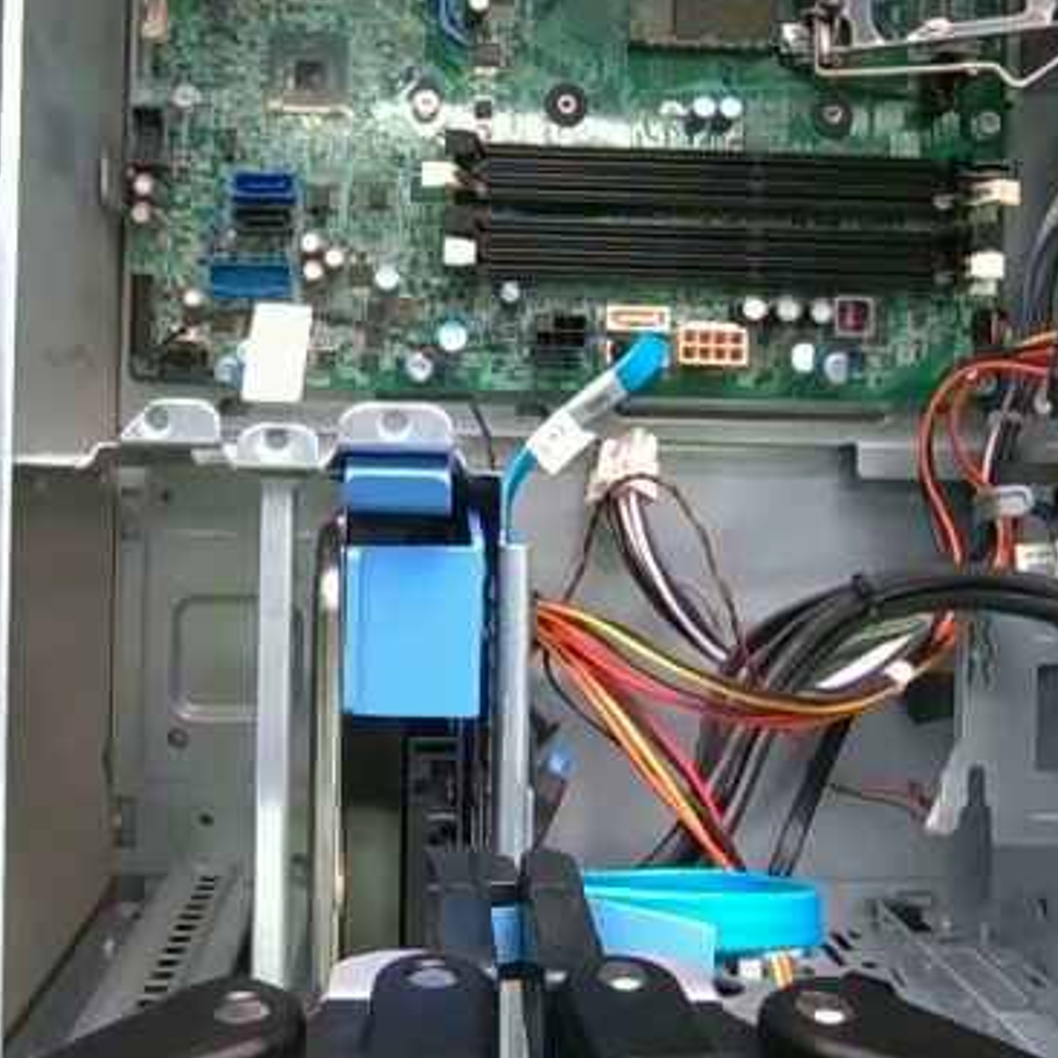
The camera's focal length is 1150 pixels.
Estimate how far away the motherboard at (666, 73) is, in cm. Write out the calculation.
Real size ~ 23.7 cm
Endpoints: (134, 73), (990, 73)
Size in the image = 990 - 134 = 856 px
Depth = focal length * real size / size in the image = 1150 * 23.7 / 856 = 31.8 cm
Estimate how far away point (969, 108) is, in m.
0.32
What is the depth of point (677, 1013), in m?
0.10
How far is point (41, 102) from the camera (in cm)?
24.3
